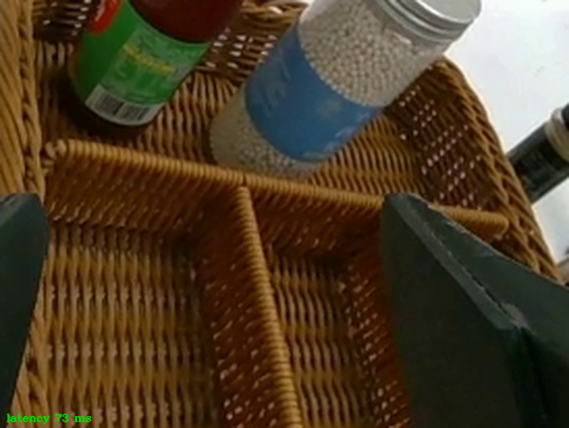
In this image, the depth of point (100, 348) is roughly 33.5 centimetres.
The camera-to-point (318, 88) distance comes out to 36.4 centimetres.
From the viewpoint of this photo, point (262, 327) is 32.6 centimetres away.
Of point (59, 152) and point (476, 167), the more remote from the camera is point (476, 167).
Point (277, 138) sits 39.1 centimetres from the camera.
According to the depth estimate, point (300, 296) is 40.8 centimetres from the camera.
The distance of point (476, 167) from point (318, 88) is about 15.0 centimetres.
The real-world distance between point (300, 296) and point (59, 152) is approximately 15.1 centimetres.
